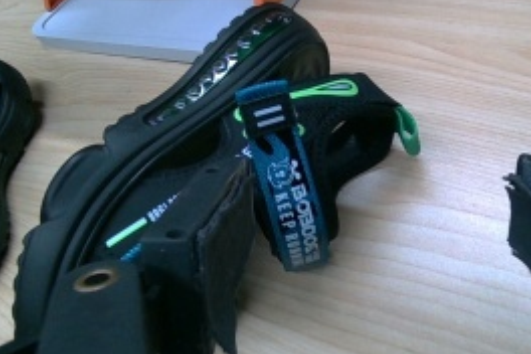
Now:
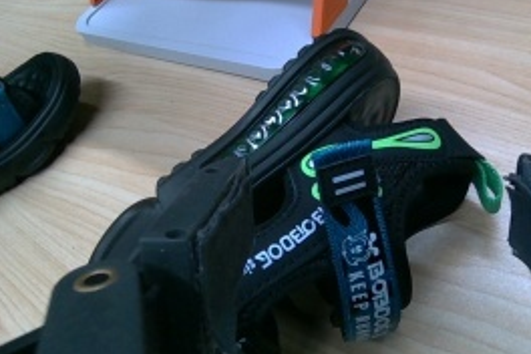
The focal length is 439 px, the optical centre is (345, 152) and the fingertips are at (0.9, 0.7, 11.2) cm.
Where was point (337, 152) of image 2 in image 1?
[256, 91]
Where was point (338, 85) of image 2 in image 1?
[267, 47]
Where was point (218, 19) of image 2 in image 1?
[169, 14]
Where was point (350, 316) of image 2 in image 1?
[280, 235]
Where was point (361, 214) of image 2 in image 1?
[282, 144]
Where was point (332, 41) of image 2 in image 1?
[262, 11]
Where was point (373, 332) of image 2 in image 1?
[304, 252]
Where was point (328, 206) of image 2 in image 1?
[253, 138]
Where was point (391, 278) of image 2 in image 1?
[314, 200]
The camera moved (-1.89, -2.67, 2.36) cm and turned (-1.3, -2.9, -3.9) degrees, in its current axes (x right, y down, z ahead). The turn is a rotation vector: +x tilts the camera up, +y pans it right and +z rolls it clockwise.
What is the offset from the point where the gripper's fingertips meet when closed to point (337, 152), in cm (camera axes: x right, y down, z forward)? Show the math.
In image 1: (256, 91)
Lens distortion: small
Corrected for the turn = (256, 91) rotated by (1.3, 2.9, 3.9) degrees = (283, 76)
Disparity in y = 76 - 152 = -76 px
Pixels from centre = 76 - 152 = -76 px
Depth = (focal length * move down - pixels from centre * move ahead) / disparity = (439 * (-2.67) - (-76) * 2.36) / (-76) = (-1172.13 - (-179.36)) / (-76) = -992.77 / (-76) = 13.1 cm
Right of the camera = (x - centre x) * depth / focal length = (337 - 345) * 13.1 / 439 = -0.2 cm
Down from the camera = (y - centre y) * depth / focal length = (152 - 152) * 13.1 / 439 = 0.0 cm
From the fingertips = (right, down, depth) - fingertips = (-0.2, 0.0, 13.1) - (0.9, 0.7, 11.2) = (-1.1, -0.7, 1.9) cm
Between the fingers? no
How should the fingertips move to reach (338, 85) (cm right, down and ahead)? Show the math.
In image 1: (267, 47)
Lens distortion: small
Corrected for the turn = (267, 47) rotated by (1.3, 2.9, 3.9) degrees = (297, 33)
Disparity in y = 33 - 85 = -52 px
Pixels from centre = 33 - 152 = -119 px
Depth = (focal length * move down - pixels from centre * move ahead) / disparity = (439 * (-2.67) - (-119) * 2.36) / (-52) = (-1172.13 - (-280.84)) / (-52) = -891.29 / (-52) = 17.1 cm
Right of the camera = (x - centre x) * depth / focal length = (338 - 345) * 17.1 / 439 = -0.3 cm
Down from the camera = (y - centre y) * depth / focal length = (85 - 152) * 17.1 / 439 = -2.6 cm
From the fingertips = (right, down, depth) - fingertips = (-0.3, -2.6, 17.1) - (0.9, 0.7, 11.2) = (-1.2, -3.3, 5.9) cm
Between the fingers? no
